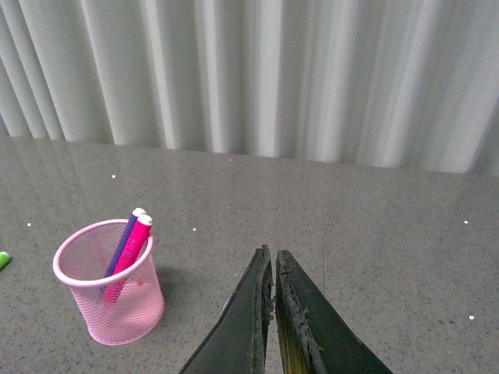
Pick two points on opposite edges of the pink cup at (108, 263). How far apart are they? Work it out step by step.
Actual span: about 12.5 cm
Edges: (87, 226), (147, 332)
Apparent span = sqrt((147 - 87)^2 + (332 - 226)^2) = 122 px
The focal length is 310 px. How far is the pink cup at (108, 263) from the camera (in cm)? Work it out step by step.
Distance = focal length * actual span / apparent span = 310 * 12.5 / 122 = 31.8 cm
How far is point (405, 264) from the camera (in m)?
0.407
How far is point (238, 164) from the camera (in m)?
0.658
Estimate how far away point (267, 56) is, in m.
0.596
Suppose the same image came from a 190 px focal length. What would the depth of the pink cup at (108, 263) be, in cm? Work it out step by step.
Distance = focal length * actual span / apparent span = 190 * 12.5 / 122 = 19.5 cm
